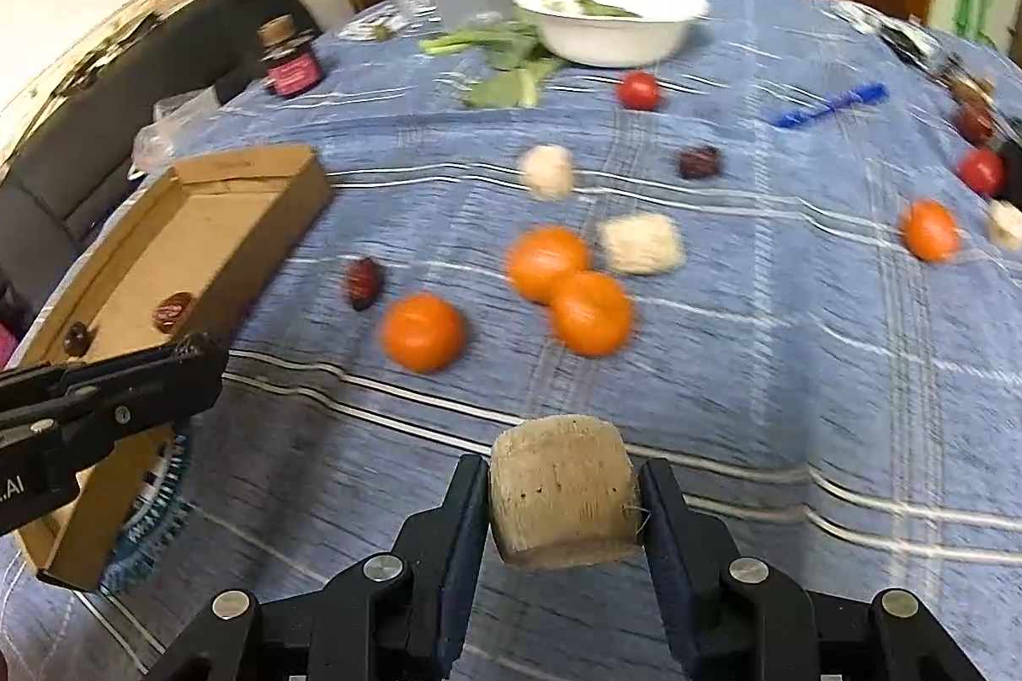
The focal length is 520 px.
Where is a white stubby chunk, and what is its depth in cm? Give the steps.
Position in the image: (545, 170)
Edge pixels: (521, 177), (573, 168)
Apparent size = √((573 − 521)² + (177 − 168)²) = 53 px
True size ≈ 2.8 cm
Depth = focal length × true size / apparent size = 520 × 2.8 / 53 = 27.5 cm
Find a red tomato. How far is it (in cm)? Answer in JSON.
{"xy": [639, 90], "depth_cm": 31.1}
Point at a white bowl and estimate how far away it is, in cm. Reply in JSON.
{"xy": [648, 37], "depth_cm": 33.1}
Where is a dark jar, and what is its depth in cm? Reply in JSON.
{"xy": [293, 67], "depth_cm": 44.0}
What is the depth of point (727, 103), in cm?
31.6
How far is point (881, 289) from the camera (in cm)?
21.1
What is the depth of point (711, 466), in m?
0.18
